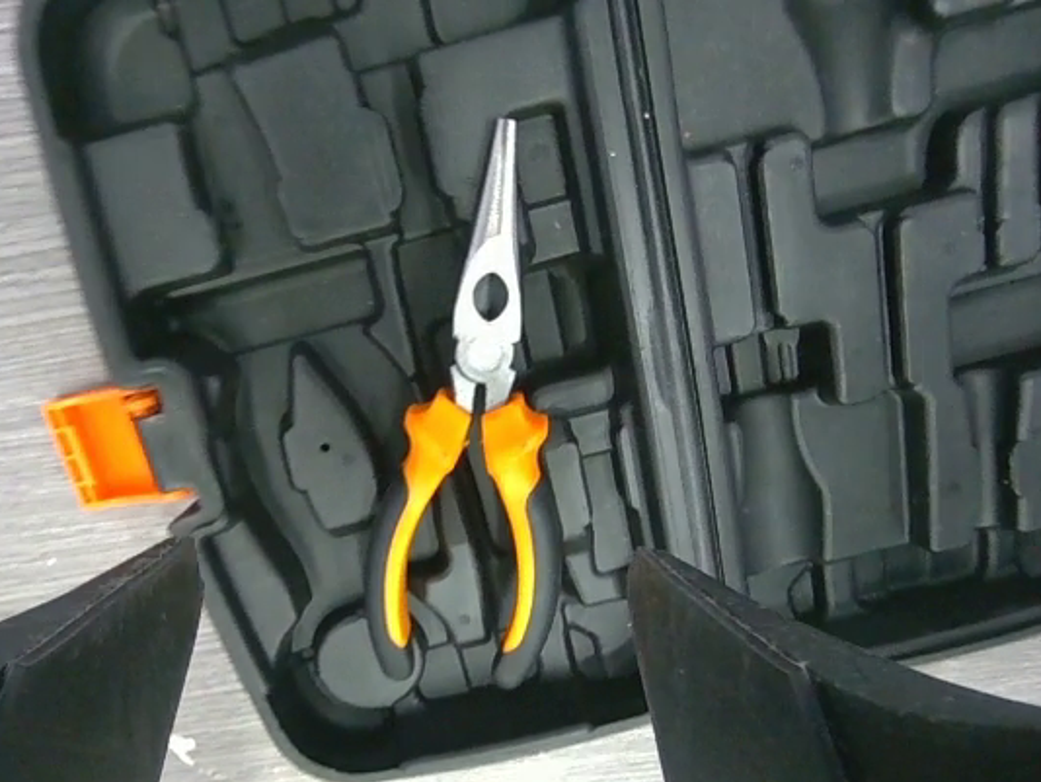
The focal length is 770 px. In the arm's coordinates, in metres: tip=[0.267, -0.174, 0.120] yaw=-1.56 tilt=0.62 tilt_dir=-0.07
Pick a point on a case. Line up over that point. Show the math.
Case: at (784, 268)
Spot straight below the gripper: (401, 468)
Error right in the picture ≈ 0.104 m
Error up in the picture ≈ 0.056 m
Picture right, in the arm's axes = (cos(yaw), sin(yaw)) = (cos(-1.56), sin(-1.56)) = (0.011, -1.000)
Picture up, in the arm's axes = (-sin(yaw), cos(yaw)) = (1.000, 0.011)
Move = error right · picture right + error up · picture up = 0.104 · (0.011, -1.000) + 0.056 · (1.000, 0.011) = (0.057, -0.103) m
Goal = tip + move = (0.267, -0.174) + (0.057, -0.103) = (0.324, -0.277) m
Length of the move = √(0.057² + (-0.103)²) = 0.118 m
Already lined up (within 0.02 m)? 0.118 ≥ 0.02, so no
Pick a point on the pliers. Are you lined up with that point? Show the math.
Pliers: at (490, 293)
Spot straight below the gripper: (401, 468)
Error right in the picture ≈ 0.025 m
Error up in the picture ≈ 0.048 m
Picture right, in the arm's axes = (cos(yaw), sin(yaw)) = (cos(-1.56), sin(-1.56)) = (0.011, -1.000)
Picture up, in the arm's axes = (-sin(yaw), cos(yaw)) = (1.000, 0.011)
Move = error right · picture right + error up · picture up = 0.025 · (0.011, -1.000) + 0.048 · (1.000, 0.011) = (0.048, -0.024) m
Goal = tip + move = (0.267, -0.174) + (0.048, -0.024) = (0.315, -0.198) m
Length of the move = √(0.048² + (-0.024)²) = 0.054 m
Lined up (within 0.02 m)? 0.054 ≥ 0.02, so no
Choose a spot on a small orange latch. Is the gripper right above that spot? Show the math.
Small orange latch: at (92, 424)
Spot straight below the gripper: (401, 468)
Error right in the picture ≈ -0.096 m
Error up in the picture ≈ 0.007 m
Picture right, in the arm's axes = (cos(yaw), sin(yaw)) = (cos(-1.56), sin(-1.56)) = (0.011, -1.000)
Picture up, in the arm's axes = (-sin(yaw), cos(yaw)) = (1.000, 0.011)
Move = error right · picture right + error up · picture up = -0.096 · (0.011, -1.000) + 0.007 · (1.000, 0.011) = (0.006, 0.096) m
Goal = tip + move = (0.267, -0.174) + (0.006, 0.096) = (0.273, -0.078) m
Length of the move = √(0.006² + 0.096²) = 0.096 m
Lined up (within 0.02 m)? 0.096 ≥ 0.02, so no
